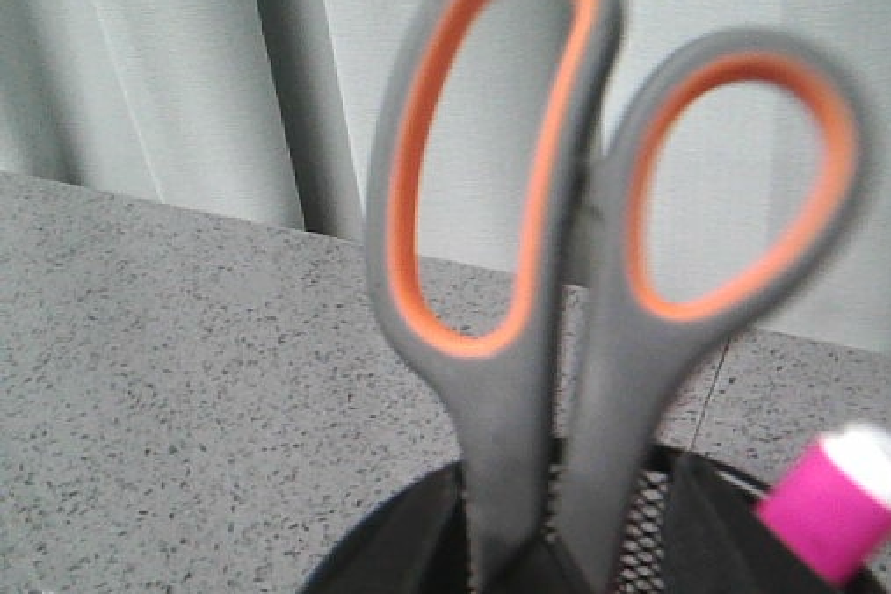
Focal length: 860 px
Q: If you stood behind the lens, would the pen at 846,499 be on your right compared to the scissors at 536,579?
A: yes
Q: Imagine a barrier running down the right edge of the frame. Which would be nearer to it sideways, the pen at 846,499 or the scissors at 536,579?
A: the pen
